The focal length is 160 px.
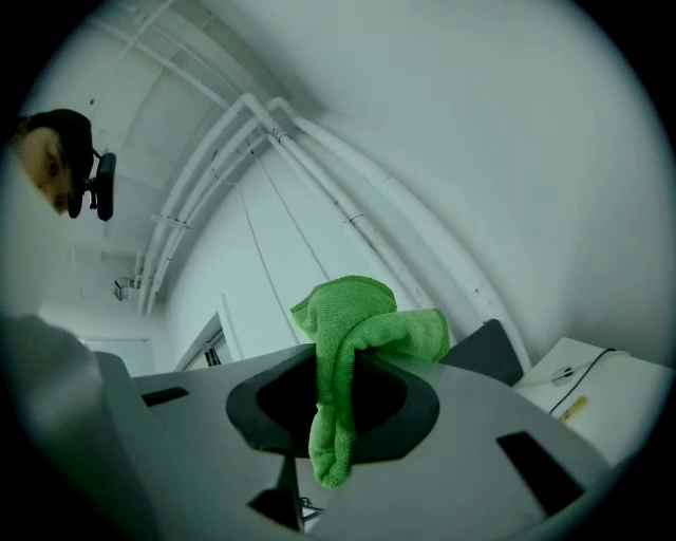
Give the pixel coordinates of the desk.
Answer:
[598, 386]

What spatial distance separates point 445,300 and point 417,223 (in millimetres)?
287

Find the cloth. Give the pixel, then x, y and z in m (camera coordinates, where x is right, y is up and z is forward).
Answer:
(354,328), at (0.010, -0.037, 0.094)

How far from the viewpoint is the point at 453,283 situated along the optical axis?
49.0 centimetres

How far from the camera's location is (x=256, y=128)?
37.69 inches

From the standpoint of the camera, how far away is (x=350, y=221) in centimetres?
60.8

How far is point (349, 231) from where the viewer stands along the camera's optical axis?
0.581 m

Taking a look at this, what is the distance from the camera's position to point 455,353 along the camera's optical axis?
35.1cm

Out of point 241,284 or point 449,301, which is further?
point 241,284

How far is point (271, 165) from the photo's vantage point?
1050 mm

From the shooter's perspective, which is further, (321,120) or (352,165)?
(321,120)

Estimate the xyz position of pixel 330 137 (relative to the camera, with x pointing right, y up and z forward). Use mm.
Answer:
(-44, 716, 735)

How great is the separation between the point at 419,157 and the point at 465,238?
0.411 meters

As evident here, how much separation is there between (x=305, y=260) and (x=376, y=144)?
710 millimetres

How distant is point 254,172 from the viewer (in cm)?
113.9

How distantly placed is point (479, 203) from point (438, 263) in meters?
0.291

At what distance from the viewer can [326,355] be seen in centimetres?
9.0

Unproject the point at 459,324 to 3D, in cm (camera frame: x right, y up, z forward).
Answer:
(42.2, -19.7, 45.8)

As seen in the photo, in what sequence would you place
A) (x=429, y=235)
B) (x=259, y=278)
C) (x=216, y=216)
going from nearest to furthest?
(x=429, y=235) < (x=259, y=278) < (x=216, y=216)
